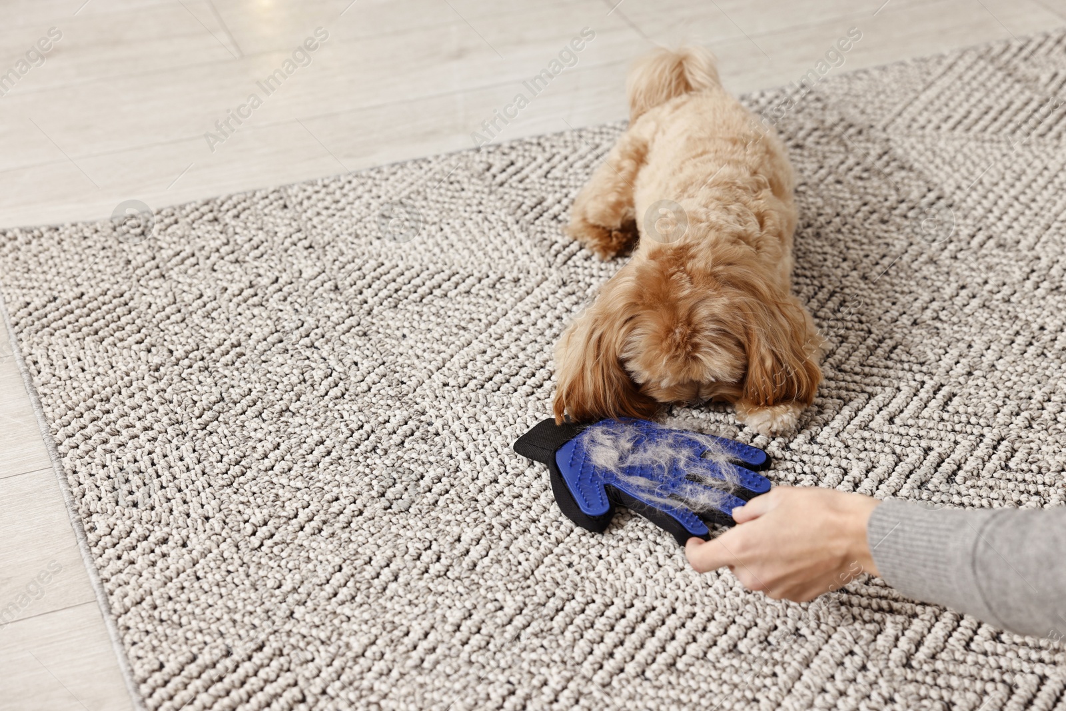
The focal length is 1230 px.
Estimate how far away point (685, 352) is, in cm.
101.0
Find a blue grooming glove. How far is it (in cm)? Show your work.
Location: (645, 474)
Edges: (515, 450), (769, 488)
Size in pixels = sqrt((769 - 515)^2 + (488 - 450)^2) = 257 px
Actual size: about 21.7 cm
Depth = focal length * actual size / size in pixels = 1230 * 21.7 / 257 = 103.9 cm
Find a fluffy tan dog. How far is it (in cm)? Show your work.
Location: (689, 262)
Edges: (685, 48), (692, 403)
Size in pixels = sqrt((692 - 685)^2 + (403 - 48)^2) = 355 px
Actual size: about 30.9 cm
Depth = focal length * actual size / size in pixels = 1230 * 30.9 / 355 = 107.1 cm
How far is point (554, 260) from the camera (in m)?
1.27
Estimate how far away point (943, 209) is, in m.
1.32
